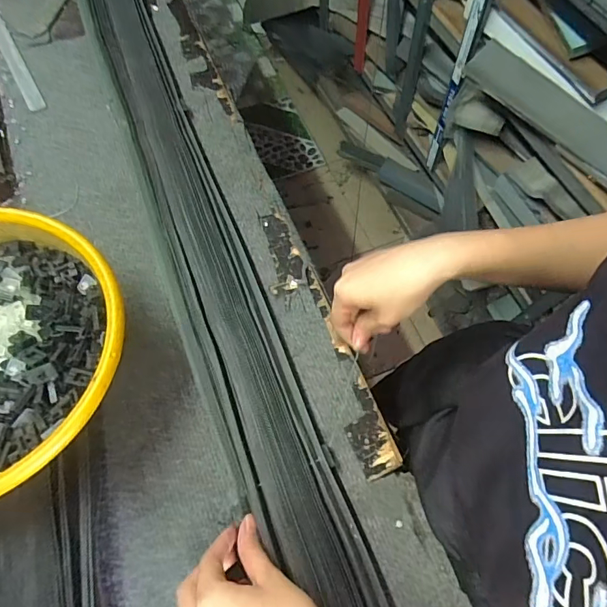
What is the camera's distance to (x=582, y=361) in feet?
0.729

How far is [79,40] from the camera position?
0.671 m

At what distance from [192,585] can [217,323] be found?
213 mm

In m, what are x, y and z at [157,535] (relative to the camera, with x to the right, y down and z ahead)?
(-0.120, 0.191, 0.390)

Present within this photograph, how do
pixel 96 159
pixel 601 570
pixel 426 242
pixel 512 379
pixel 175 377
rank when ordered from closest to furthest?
pixel 601 570
pixel 512 379
pixel 426 242
pixel 175 377
pixel 96 159

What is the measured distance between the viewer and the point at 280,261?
501 mm

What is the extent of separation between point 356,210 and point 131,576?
160.2 cm

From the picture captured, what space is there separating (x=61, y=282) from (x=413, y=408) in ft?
1.138

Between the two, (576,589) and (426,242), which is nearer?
(576,589)

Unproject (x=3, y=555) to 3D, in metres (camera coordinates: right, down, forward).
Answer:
(-0.220, 0.184, 0.352)

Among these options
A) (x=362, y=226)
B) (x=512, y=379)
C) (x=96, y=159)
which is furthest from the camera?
(x=362, y=226)

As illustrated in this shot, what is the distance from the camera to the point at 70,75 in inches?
25.10

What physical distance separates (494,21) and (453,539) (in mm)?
841

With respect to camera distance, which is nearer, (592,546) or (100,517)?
(592,546)

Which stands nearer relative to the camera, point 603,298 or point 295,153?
point 603,298

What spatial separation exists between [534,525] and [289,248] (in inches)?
13.67

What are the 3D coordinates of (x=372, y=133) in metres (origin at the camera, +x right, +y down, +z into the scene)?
(0.258, -0.632, 1.652)

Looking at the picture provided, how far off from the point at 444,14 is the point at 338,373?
0.891 m

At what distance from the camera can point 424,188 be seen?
1511 millimetres

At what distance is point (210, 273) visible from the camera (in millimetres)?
467

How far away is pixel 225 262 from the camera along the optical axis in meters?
0.476

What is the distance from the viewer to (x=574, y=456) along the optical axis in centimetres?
22.5

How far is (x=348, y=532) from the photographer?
0.382 meters
